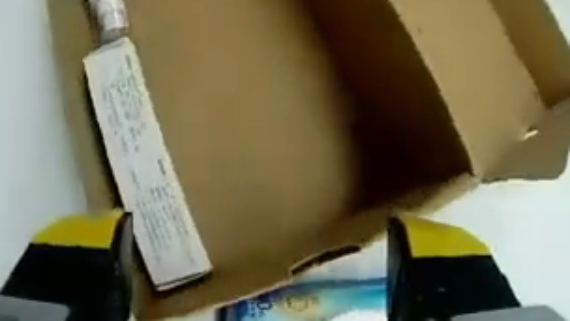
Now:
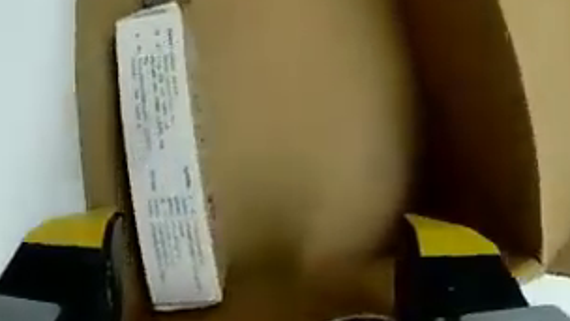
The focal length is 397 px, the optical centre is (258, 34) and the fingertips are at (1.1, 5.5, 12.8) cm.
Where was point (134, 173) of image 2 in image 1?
[118, 176]
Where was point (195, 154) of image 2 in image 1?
[165, 149]
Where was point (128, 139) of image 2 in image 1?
[109, 150]
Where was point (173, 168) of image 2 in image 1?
[148, 164]
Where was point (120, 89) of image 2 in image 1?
[96, 110]
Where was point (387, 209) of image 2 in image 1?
[337, 175]
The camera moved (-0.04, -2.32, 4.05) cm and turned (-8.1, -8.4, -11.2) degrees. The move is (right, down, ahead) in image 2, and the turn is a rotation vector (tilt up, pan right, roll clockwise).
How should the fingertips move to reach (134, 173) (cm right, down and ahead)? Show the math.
In image 1: (118, 176)
Lens distortion: significant, but it mostly cancels in the depth
With the camera's turn undone = (118, 176) rotated by (8.1, 8.4, 11.2) degrees = (166, 89)
Shift in y = 89 - 173 = -84 px
Pixels from centre = 89 - 34 = 55 px
Depth = (focal length * move down - pixels from centre * move ahead) / shift = (397 * (-2.32) - 55 * 4.05) / (-84) = (-921.04 - 222.75) / (-84) = -1143.79 / (-84) = 13.6 cm
Right of the camera ≈ -4.6 cm
Down from the camera ≈ 5.1 cm
Offset = (right, down, depth) - fingertips = (-4.6, 5.1, 13.6) - (1.1, 5.5, 12.8) = (-5.7, -0.4, 0.8) cm
Would the fingertips close on that exact spot? no
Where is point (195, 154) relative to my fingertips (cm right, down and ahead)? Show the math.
In image 1: (165, 149)
Lens distortion: small
With the camera's turn undone = (165, 149) rotated by (8.1, 8.4, 11.2) degrees = (212, 75)
Shift in y = 75 - 154 = -79 px
Pixels from centre = 75 - 34 = 41 px
Depth = (focal length * move down - pixels from centre * move ahead) / shift = (397 * (-2.32) - 41 * 4.05) / (-79) = (-921.04 - 166.05) / (-79) = -1087.09 / (-79) = 13.8 cm
Right of the camera ≈ -2.3 cm
Down from the camera ≈ 4.3 cm
Offset = (right, down, depth) - fingertips = (-2.3, 4.3, 13.8) - (1.1, 5.5, 12.8) = (-3.4, -1.2, 1.0) cm
Would the fingertips close on that exact spot? maybe
